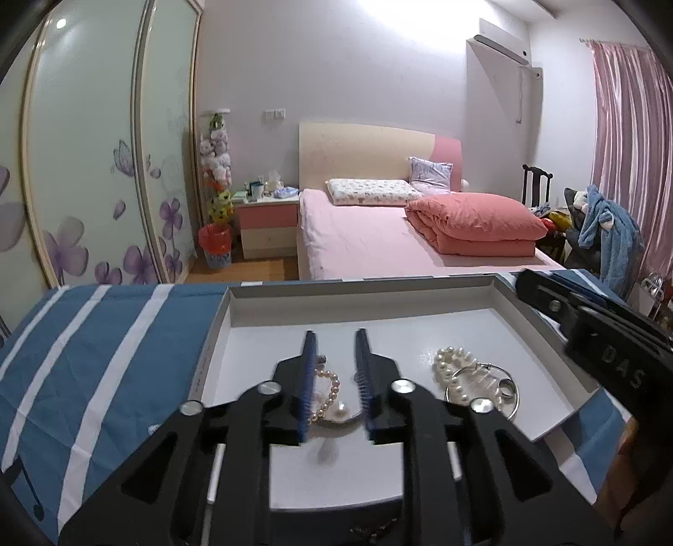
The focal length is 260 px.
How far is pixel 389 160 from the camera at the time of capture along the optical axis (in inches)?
78.70

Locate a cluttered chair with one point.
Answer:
(602, 227)

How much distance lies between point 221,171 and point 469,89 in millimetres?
2388

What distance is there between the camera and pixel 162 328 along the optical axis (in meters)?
0.24

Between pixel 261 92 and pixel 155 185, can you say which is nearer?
pixel 155 185

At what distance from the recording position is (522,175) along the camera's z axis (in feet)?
7.57

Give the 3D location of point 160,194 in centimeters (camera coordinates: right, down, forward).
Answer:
(-107.8, -48.2, 127.9)

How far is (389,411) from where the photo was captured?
0.07 meters

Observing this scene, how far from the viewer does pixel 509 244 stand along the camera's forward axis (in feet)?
3.64

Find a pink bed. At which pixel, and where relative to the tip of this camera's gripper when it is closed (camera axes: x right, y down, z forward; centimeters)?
(379, 240), offset (21.1, -19.5, 111.7)

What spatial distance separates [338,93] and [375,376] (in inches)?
87.72

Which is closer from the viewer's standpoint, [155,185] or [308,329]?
[308,329]

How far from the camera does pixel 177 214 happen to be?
1.56m

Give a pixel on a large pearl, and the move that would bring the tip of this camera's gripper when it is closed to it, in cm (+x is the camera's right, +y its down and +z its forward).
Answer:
(332, 397), offset (-0.2, 5.6, 4.3)

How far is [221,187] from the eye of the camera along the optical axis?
70.43 inches

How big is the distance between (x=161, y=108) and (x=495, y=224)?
2.02m

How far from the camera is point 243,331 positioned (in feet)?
0.80

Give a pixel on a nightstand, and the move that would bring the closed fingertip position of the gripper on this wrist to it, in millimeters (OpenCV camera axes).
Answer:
(269,223), offset (-482, -399, 1705)

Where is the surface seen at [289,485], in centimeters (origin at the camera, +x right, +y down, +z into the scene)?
(-2.9, 13.2, 11.9)

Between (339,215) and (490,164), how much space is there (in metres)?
1.90

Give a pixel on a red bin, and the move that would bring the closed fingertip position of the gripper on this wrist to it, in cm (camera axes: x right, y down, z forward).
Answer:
[215,244], offset (-86.3, -24.2, 159.6)

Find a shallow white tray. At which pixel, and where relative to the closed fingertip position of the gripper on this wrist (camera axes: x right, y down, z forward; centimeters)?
(421,298), offset (9.8, -0.5, 15.6)
